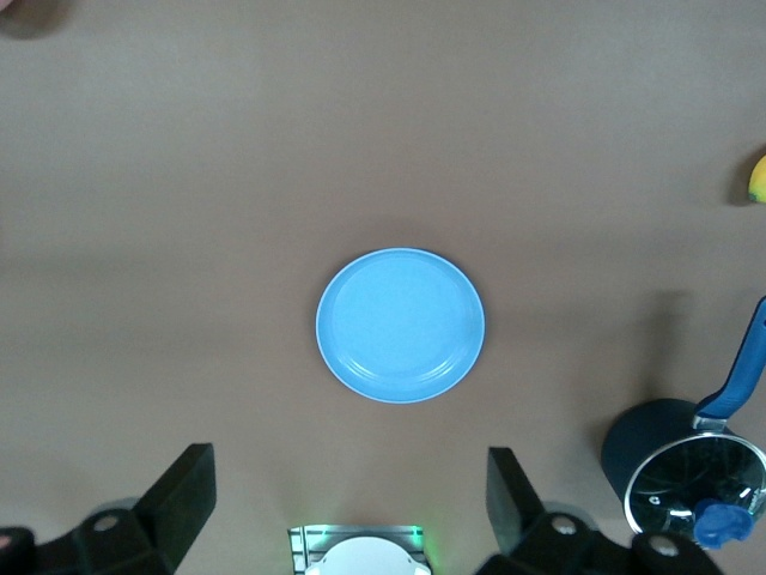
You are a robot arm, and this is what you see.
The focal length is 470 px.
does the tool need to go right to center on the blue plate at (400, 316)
Yes
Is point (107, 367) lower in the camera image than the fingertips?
No
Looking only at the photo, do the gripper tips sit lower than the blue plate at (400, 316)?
Yes
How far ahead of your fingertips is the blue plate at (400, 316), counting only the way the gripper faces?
Roughly 39.3 cm
